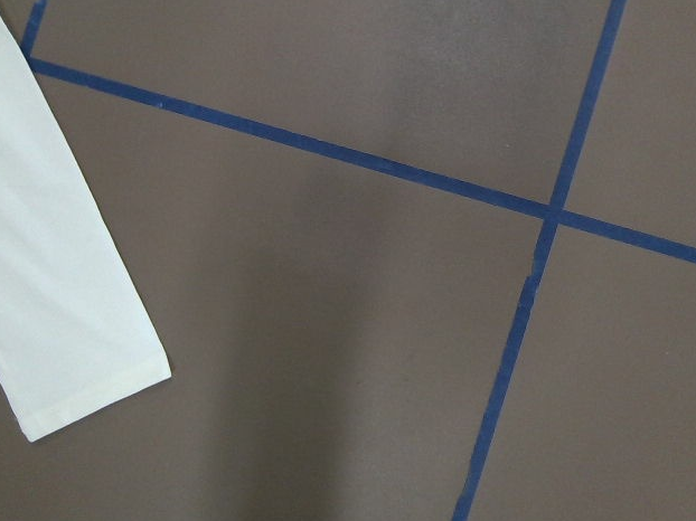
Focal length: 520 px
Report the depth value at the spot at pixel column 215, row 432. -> 368 millimeters.
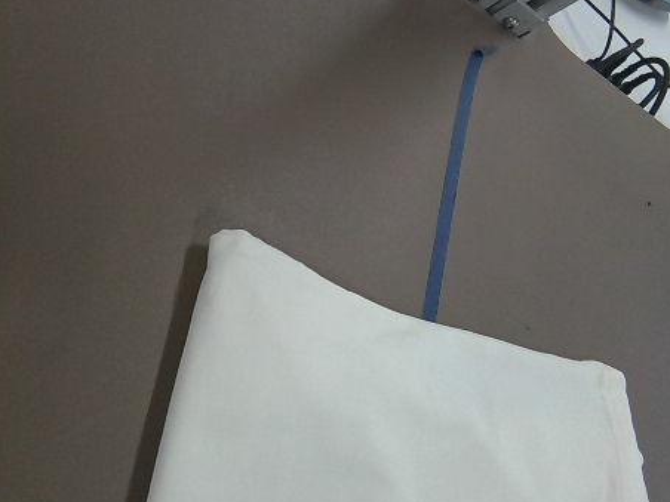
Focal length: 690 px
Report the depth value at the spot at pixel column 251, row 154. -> 321 millimeters.
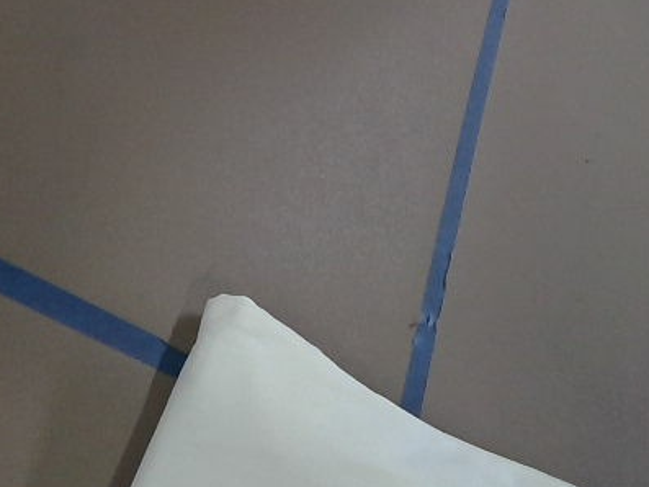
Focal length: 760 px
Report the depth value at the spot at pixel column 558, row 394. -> 346 millimeters.
